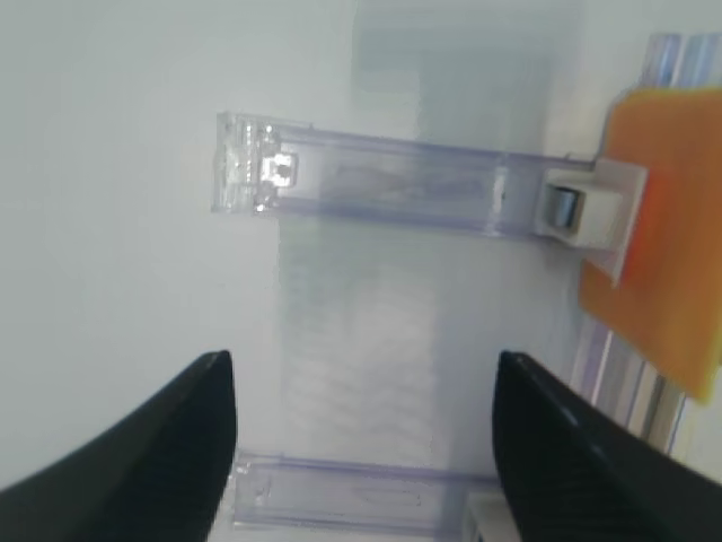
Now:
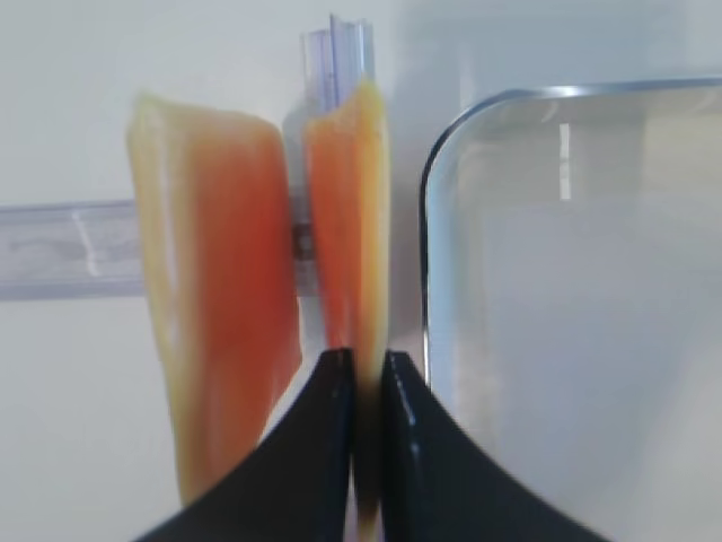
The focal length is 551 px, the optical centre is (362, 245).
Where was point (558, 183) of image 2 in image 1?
out of view
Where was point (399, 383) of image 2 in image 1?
on the gripper
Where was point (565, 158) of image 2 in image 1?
out of view
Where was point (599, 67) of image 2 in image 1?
out of view
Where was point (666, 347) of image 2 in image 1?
out of view
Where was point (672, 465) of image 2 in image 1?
out of view
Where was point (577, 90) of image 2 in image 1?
out of view
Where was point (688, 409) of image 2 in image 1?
out of view
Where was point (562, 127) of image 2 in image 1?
out of view
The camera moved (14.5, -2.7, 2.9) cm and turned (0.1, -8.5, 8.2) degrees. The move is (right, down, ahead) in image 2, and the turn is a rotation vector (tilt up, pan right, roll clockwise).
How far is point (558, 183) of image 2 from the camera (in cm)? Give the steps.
Match in image 1: out of view, so can't triangulate
Depth by eye ≈ 18.2 cm
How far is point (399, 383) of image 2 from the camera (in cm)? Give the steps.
Match in image 1: it moves with the camera, so can't triangulate
Depth by eye ≈ 9.9 cm
